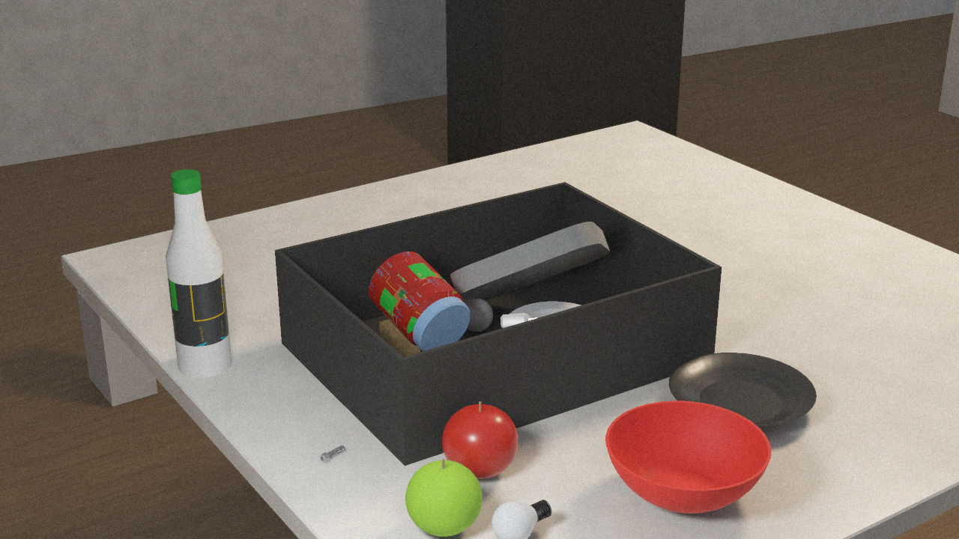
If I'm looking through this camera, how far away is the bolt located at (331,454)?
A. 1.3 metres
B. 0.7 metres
A

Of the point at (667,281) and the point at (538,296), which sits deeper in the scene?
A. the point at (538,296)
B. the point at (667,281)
A

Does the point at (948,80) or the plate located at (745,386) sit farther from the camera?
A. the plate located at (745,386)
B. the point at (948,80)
B

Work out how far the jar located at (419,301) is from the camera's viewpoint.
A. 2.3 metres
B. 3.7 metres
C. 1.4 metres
C

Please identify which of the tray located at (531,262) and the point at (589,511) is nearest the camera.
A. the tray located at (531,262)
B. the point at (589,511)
B

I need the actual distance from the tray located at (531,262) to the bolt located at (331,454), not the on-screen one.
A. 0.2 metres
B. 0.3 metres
B

